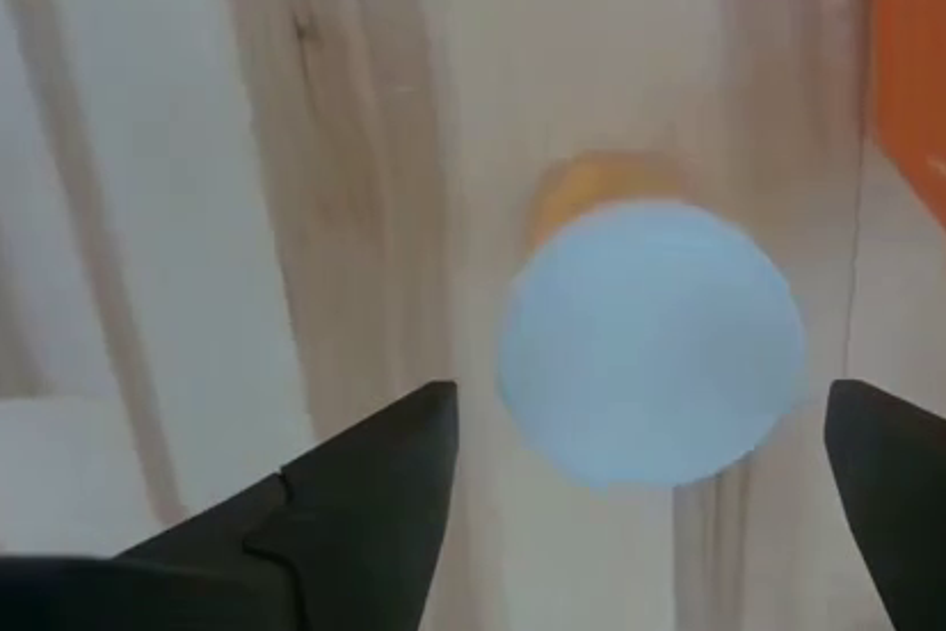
Input: Measure the gap from the fingertips to the bottle cap at pixel (650, 341). A rough figure will do.
Output: 1 cm
